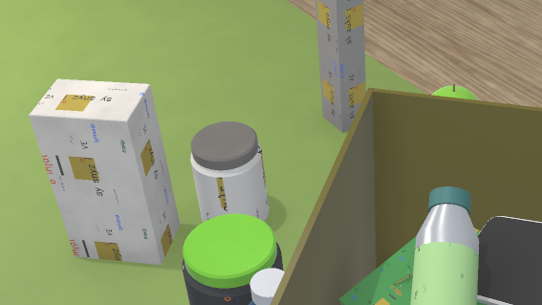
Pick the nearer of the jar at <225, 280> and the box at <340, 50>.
The jar is closer.
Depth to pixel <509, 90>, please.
Approximately 85.5in.
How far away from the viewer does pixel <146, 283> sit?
I'd say 34.1in.
